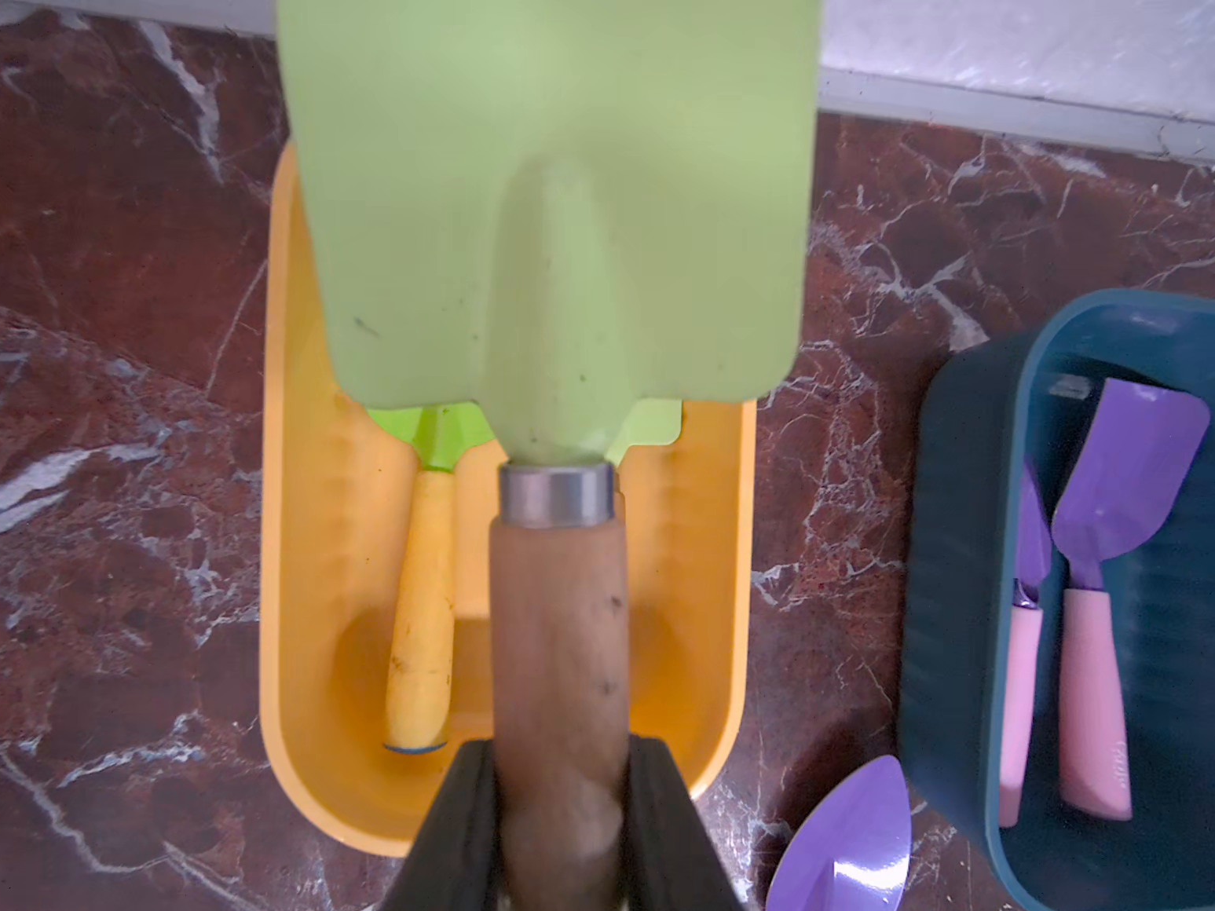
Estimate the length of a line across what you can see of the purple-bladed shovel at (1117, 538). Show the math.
True span ~ 20.2 cm
Edges: (1066, 801), (1147, 386)
Span in pixels = sqrt((1147 - 1066)**2 + (801 - 386)**2) = 423 px
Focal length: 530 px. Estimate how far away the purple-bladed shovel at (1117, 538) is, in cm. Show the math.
Depth = focal length * true span / span in pixels = 530 * 20.2 / 423 = 25.3 cm
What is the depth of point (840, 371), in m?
0.269
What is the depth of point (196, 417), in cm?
22.4
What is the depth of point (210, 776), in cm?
22.6
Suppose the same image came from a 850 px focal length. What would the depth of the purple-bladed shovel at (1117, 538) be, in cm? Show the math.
Depth = focal length * true span / span in pixels = 850 * 20.2 / 423 = 40.6 cm
